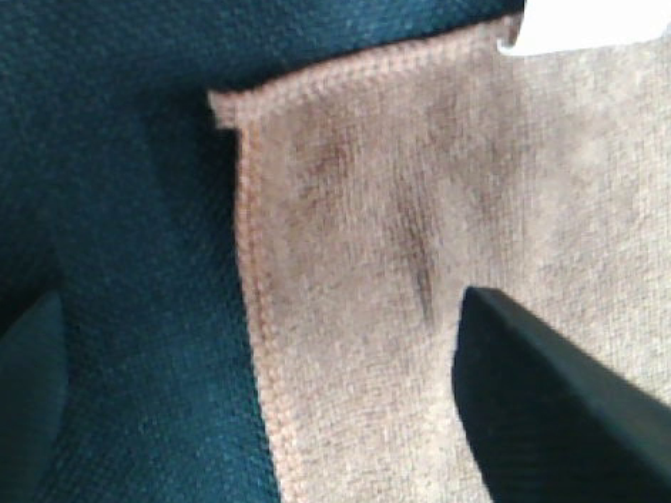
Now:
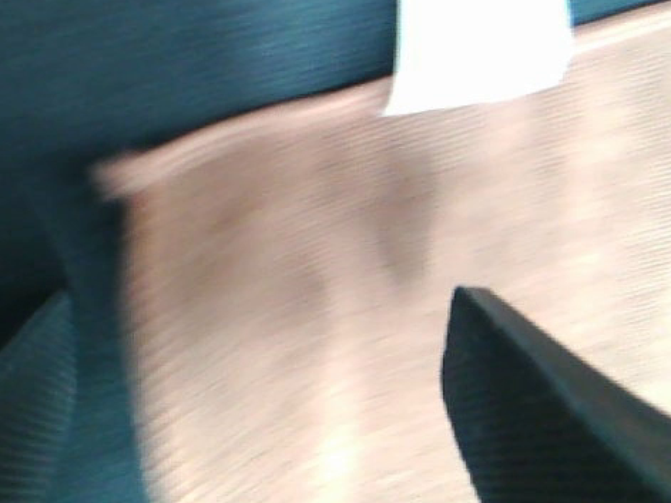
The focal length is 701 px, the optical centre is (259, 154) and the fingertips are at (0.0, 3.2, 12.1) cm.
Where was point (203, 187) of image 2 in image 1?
[312, 124]
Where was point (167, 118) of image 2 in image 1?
[282, 54]
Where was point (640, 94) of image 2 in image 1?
out of view
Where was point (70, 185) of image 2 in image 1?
[185, 115]
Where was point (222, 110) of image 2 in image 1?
[338, 47]
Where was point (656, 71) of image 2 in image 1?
out of view
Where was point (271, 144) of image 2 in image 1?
[384, 84]
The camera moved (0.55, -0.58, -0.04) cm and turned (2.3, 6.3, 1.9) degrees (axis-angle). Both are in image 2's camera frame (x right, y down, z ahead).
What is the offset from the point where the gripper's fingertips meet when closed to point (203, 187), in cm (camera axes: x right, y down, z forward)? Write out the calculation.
In image 1: (312, 124)
Lens distortion: small
Corrected for the turn = (312, 124) rotated by (-2.3, -6.3, -1.9) degrees = (234, 152)
Disparity in y = 152 − 187 = -35 px
Pixels from centre = 152 − 154 = -2 px
Depth = (focal length × move down − pixels from centre × move ahead) ÷ disparity = (701 × (-0.58) − (-2) × (-0.04)) ÷ (-35) = (-406.58 − 0.08) ÷ (-35) = -406.66 ÷ (-35) = 11.6 cm
Right of the camera = (x − centre x) × depth ÷ focal length = (203 − 259) × 11.6 ÷ 701 = -0.9 cm
Down from the camera = (y − centre y) × depth ÷ focal length = (187 − 154) × 11.6 ÷ 701 = 0.5 cm
Offset = (right, down, depth) − fingertips = (-0.9, 0.5, 11.6) − (0.0, 3.2, 12.1) = (-0.9, -2.7, -0.5) cm
Would the fingertips close on that exact spot? no
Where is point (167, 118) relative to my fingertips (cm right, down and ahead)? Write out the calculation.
In image 1: (282, 54)
Lens distortion: small
Corrected for the turn = (282, 54) rotated by (-2.3, -6.3, -1.9) degrees = (202, 83)
Disparity in x = 202 − 167 = 35 px
Pixels from centre = 202 − 259 = -57 px
Depth = (focal length × move right − pixels from centre × move ahead) ÷ disparity = (701 × 0.55 − (-57) × (-0.04)) ÷ 35 = (385.55 − 2.28) ÷ 35 = 383.27 ÷ 35 = 11.0 cm
Right of the camera = (x − centre x) × depth ÷ focal length = (167 − 259) × 11.0 ÷ 701 = -1.4 cm
Down from the camera = (y − centre y) × depth ÷ focal length = (118 − 154) × 11.0 ÷ 701 = -0.6 cm
Offset = (right, down, depth) − fingertips = (-1.4, -0.6, 11.0) − (0.0, 3.2, 12.1) = (-1.4, -3.8, -1.1) cm
Would the fingertips close on that exact spot? no
